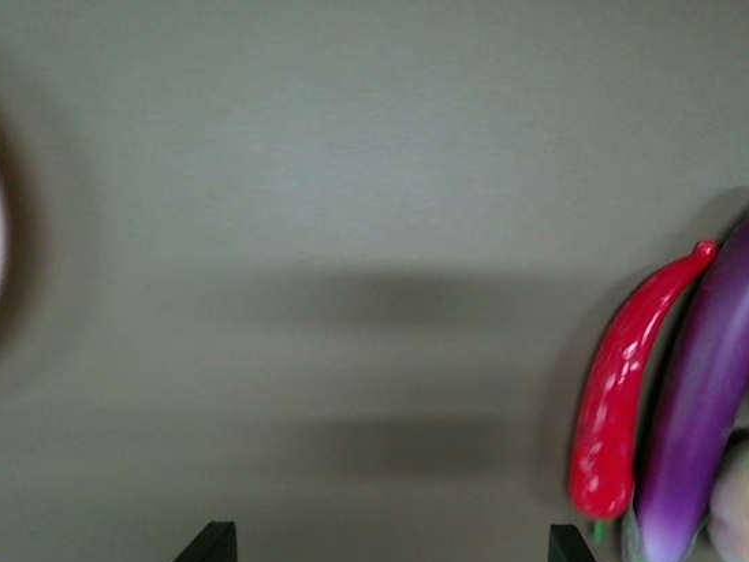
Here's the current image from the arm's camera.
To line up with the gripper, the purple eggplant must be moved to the left in this image.
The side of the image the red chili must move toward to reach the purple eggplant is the right.
